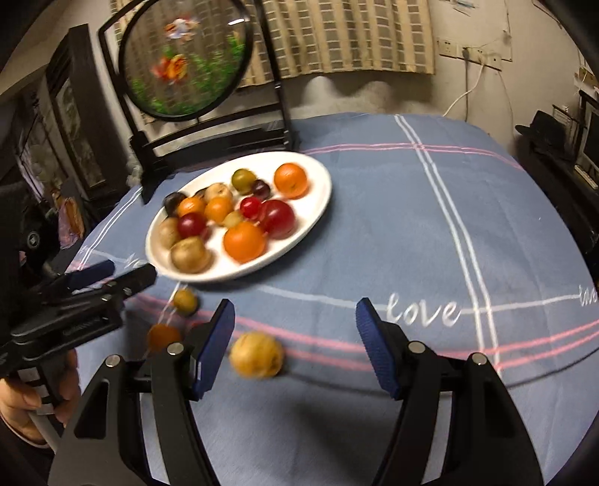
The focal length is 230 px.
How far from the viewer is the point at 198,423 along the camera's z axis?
133 millimetres

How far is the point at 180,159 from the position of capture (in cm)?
43.5

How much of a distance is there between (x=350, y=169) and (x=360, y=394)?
0.944ft

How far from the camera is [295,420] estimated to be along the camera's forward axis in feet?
0.427

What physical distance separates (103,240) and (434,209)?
0.569 meters

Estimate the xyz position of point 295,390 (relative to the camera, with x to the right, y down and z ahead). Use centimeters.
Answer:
(-0.1, 10.9, 14.7)

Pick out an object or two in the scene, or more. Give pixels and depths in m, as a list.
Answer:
- white plate (320,186): 0.272 m
- small yellow-green fruit (185,301): 0.203 m
- orange (162,336): 0.168 m
- yellow fruit (257,354): 0.147 m

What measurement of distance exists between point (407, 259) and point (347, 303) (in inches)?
2.86

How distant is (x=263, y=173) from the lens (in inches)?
13.69

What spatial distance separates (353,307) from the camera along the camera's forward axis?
18.5cm

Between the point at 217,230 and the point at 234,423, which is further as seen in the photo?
the point at 217,230

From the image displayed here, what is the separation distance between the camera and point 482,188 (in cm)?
23.0

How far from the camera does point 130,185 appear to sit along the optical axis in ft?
3.589

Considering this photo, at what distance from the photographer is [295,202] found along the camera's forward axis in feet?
0.952

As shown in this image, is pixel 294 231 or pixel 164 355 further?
pixel 294 231

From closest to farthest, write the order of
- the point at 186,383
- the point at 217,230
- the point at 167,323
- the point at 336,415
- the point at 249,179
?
the point at 186,383, the point at 336,415, the point at 167,323, the point at 217,230, the point at 249,179

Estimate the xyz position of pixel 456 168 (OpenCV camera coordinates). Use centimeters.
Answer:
(23.6, -11.1, 26.6)

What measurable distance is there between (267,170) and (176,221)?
6.38 inches
